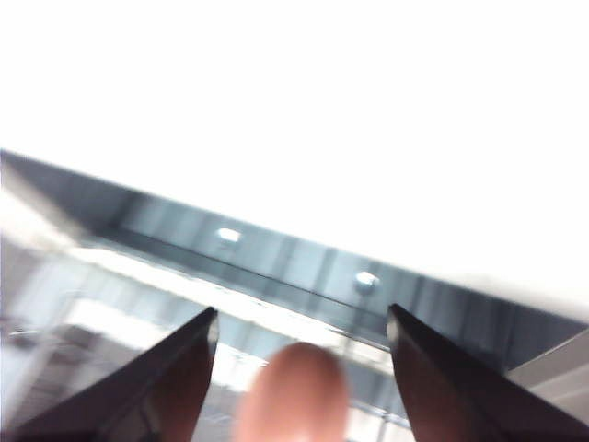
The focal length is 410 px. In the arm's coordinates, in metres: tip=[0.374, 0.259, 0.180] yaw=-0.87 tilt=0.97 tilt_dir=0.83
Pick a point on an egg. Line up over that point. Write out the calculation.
Egg: pixel (294, 397)
Where the gripper would land: (305, 319)
Error right in the picture ~ -0.012 m
Error up in the picture ~ -0.012 m
Picture right, in the arm's axes = (cos(yaw), sin(yaw)) = (cos(-0.87), sin(-0.87)) = (0.645, -0.764)
Picture up, in the arm's axes = (-sin(yaw), cos(yaw)) = (0.764, 0.645)
Move = error right * picture right + error up * picture up = -0.012 * (0.645, -0.764) + (-0.012) * (0.764, 0.645) = (-0.017, 0.001) m
Goal = tip + move = (0.374, 0.259) + (-0.017, 0.001) = (0.357, 0.260) m
Length of the move = sqrt((-0.017)**2 + 0.001**2) = 0.017 m
Lined up to begin with (within 0.02 m)? 0.017 < 0.02, so yes
